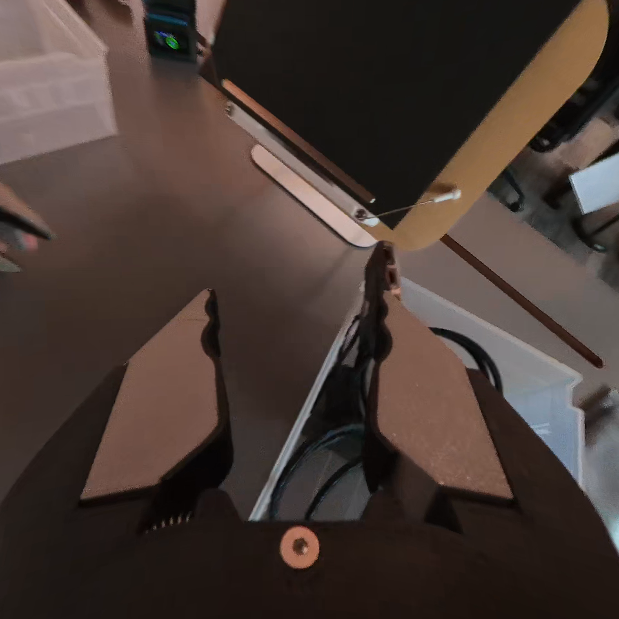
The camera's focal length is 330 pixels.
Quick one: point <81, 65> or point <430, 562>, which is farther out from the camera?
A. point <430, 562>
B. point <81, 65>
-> B. point <81, 65>
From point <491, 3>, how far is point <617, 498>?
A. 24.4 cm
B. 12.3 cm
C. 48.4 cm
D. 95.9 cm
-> C. 48.4 cm
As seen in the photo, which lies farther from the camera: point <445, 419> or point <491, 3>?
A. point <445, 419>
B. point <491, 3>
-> B. point <491, 3>
